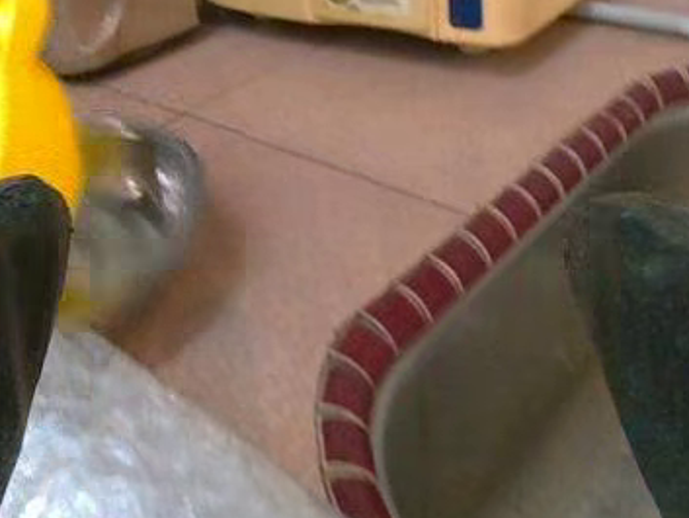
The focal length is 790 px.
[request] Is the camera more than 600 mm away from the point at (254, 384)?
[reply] No.
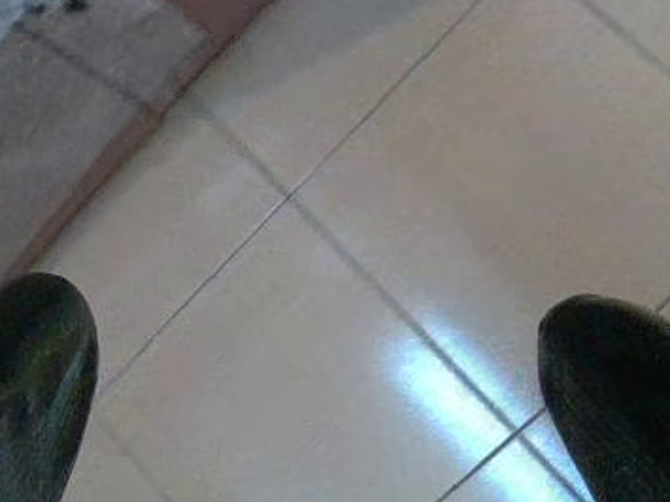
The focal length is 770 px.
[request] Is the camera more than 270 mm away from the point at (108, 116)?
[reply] Yes.
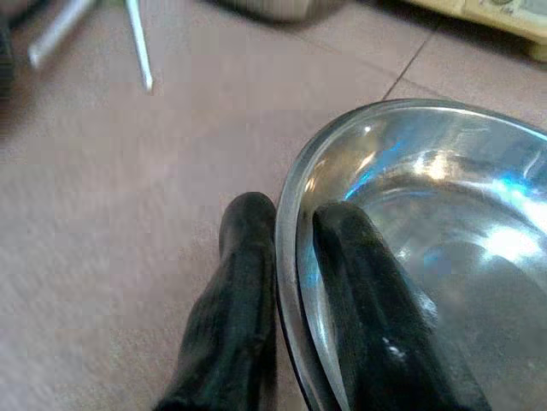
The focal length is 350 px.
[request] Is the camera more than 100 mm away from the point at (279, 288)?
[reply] No.
